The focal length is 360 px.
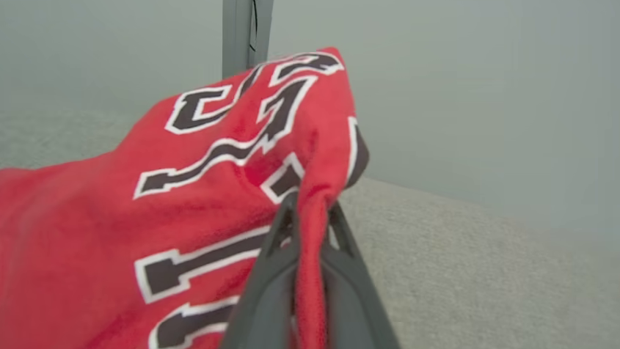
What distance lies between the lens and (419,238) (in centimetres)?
22.6

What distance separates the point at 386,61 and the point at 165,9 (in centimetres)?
29.4

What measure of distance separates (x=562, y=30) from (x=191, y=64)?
18.35 inches

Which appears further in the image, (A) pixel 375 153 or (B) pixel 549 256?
(A) pixel 375 153

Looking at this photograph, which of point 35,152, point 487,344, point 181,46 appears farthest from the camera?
point 181,46

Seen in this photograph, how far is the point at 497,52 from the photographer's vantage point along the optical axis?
0.424 metres

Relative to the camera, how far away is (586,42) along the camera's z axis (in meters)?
0.396

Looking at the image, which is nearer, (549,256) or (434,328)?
(434,328)

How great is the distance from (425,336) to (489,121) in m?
0.389

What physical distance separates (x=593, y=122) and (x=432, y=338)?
438 mm

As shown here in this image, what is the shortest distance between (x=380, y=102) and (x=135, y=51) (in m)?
0.355

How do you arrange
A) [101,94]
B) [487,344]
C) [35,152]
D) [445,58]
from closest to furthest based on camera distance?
[487,344]
[35,152]
[445,58]
[101,94]

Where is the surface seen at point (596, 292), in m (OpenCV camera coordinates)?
(0.187, 0.077, 0.224)

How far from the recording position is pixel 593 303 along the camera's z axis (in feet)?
0.708

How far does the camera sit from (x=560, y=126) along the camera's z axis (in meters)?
0.463

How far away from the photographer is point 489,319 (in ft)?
0.617

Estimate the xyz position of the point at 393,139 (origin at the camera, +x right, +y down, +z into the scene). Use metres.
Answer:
(0.123, -0.052, 0.528)

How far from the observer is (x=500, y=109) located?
46.6 centimetres

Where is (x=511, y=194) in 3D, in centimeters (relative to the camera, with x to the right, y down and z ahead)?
(31.0, 3.1, 54.4)

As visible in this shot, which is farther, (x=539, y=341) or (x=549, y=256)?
(x=549, y=256)

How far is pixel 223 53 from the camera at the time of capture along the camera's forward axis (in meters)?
0.495

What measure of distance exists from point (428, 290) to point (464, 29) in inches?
13.46

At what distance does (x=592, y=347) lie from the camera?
189 millimetres
